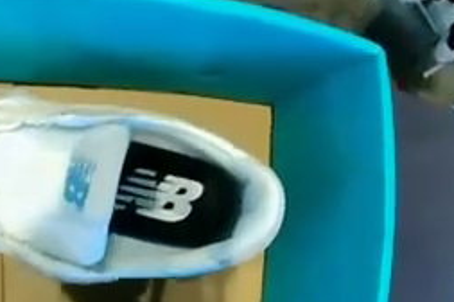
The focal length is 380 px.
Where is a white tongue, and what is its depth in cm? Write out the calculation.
Position in the image: (58, 205)
Opposite edges: (41, 251), (67, 130)
Apparent span = √((67 − 41)² + (251 − 130)²) = 124 px
Real span ≈ 5.7 cm
Depth = focal length × real span / apparent span = 380 × 5.7 / 124 = 17.5 cm
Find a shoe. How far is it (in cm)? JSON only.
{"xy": [97, 195], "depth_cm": 15.8}
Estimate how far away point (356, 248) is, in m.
0.20
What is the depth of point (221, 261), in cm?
19.1
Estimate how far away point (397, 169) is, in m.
0.35
